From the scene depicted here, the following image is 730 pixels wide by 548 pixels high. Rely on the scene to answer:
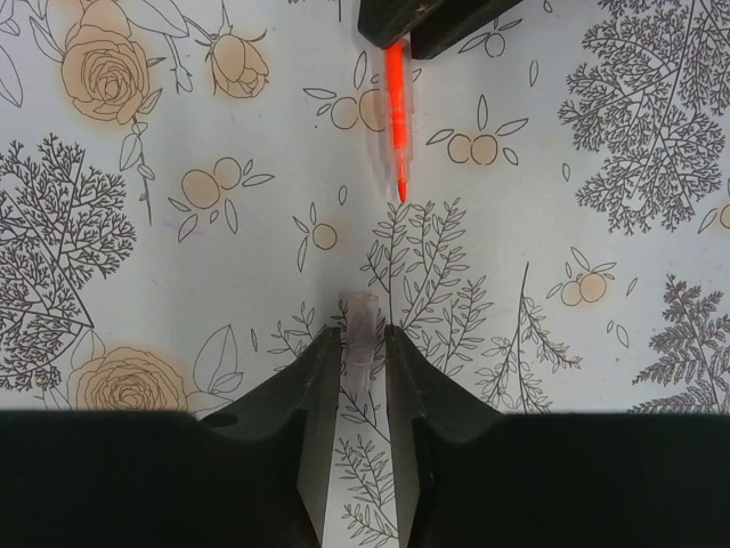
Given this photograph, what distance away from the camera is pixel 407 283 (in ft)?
0.496

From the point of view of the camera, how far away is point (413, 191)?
14.6 cm

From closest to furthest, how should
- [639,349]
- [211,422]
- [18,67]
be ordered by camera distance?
[211,422], [18,67], [639,349]

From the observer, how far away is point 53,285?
14.6cm

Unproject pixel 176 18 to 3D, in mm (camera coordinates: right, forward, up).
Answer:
(-57, 133, 78)

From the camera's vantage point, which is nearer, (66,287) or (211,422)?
(211,422)

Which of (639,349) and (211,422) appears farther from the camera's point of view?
(639,349)

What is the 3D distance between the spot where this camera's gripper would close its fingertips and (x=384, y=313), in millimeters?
12

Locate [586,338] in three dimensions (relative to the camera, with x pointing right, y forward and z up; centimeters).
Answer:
(7.9, 15.8, -2.1)

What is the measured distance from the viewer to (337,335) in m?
0.150

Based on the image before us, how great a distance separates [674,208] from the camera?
0.151 meters

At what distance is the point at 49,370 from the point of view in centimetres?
15.1

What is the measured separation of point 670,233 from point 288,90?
0.136 meters

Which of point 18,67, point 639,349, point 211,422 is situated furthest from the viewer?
point 639,349

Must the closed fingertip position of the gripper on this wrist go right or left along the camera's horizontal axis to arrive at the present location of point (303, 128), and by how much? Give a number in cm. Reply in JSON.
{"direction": "left", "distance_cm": 1.8}

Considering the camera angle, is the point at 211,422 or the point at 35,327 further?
the point at 35,327

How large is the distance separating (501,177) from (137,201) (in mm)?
117

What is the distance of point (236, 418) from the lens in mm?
75

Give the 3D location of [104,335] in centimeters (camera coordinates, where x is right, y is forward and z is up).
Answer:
(-8.8, 15.0, -1.9)

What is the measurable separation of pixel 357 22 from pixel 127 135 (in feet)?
0.260

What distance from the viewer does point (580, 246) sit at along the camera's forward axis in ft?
0.497

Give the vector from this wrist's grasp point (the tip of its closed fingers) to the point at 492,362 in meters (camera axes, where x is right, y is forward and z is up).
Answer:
(0.046, 0.009, -0.010)

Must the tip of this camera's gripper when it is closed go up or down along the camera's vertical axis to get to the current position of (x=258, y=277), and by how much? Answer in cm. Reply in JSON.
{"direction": "up", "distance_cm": 1.9}

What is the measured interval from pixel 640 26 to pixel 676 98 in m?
0.026

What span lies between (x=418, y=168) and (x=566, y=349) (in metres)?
0.083

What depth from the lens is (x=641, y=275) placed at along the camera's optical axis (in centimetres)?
15.5

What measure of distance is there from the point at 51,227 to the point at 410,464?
13.4 centimetres
